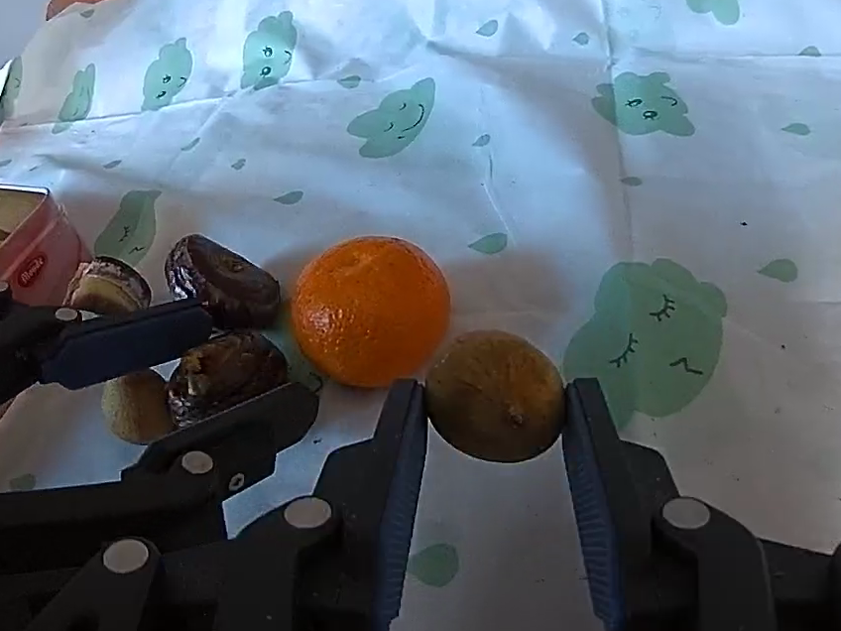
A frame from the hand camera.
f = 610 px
Towing the orange located at (369,307) and the brownish-green fruit located at (495,396) away from the lens together, is the brownish-green fruit located at (495,396) the trailing one?
yes
Suppose we store range-from-camera for the brownish-green fruit located at (495,396) and the orange located at (369,307). Which gets the maximum of the two ranges, the orange located at (369,307) or the brownish-green fruit located at (495,396)?
the orange
